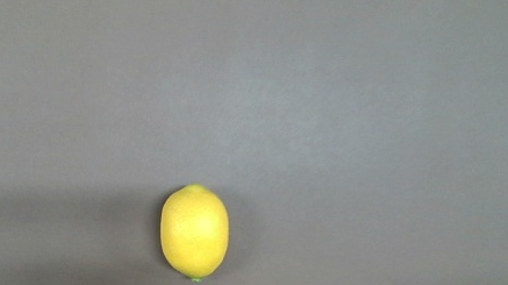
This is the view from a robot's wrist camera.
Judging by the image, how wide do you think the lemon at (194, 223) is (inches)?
2.3
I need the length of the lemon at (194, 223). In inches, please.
3.3
